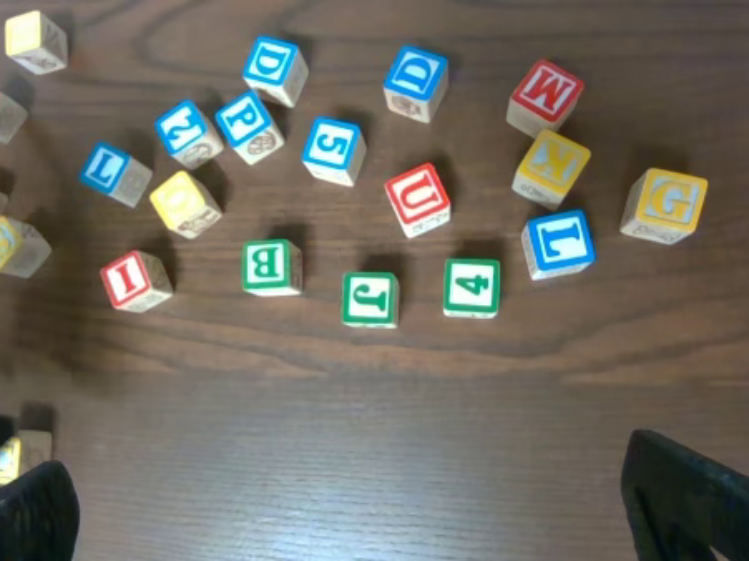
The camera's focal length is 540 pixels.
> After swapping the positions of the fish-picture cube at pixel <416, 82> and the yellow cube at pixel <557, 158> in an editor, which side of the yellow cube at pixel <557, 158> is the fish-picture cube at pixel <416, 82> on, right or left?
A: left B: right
B
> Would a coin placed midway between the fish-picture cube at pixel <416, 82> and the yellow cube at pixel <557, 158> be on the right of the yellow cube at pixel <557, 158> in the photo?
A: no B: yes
A
